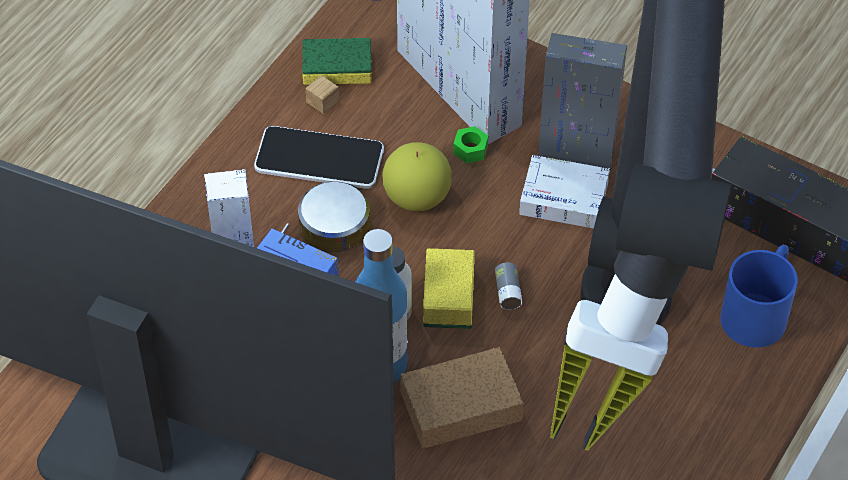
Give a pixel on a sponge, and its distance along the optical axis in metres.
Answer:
(337, 60), 2.537 metres

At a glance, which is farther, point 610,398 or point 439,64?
point 439,64

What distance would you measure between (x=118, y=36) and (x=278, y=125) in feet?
3.562

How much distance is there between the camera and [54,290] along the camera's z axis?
2036mm

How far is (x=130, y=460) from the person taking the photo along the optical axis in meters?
2.202

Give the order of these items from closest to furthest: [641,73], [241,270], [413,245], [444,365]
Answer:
[241,270], [641,73], [444,365], [413,245]

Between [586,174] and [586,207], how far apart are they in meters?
0.051

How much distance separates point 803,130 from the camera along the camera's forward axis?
3386 mm

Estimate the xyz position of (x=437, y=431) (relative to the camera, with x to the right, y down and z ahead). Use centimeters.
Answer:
(1.5, 20.9, 220.4)

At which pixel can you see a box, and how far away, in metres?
(581, 100), 2.371 metres

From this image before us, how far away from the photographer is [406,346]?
88.71 inches

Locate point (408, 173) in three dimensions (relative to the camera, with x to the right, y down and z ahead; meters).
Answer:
(-0.018, -0.078, 2.369)

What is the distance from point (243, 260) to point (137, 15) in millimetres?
1774

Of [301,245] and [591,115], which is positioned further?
[591,115]

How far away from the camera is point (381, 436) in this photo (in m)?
1.995

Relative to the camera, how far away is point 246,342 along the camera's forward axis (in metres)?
1.961

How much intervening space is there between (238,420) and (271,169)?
45.4 centimetres

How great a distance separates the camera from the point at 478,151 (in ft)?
8.063

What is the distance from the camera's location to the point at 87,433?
2.223 metres
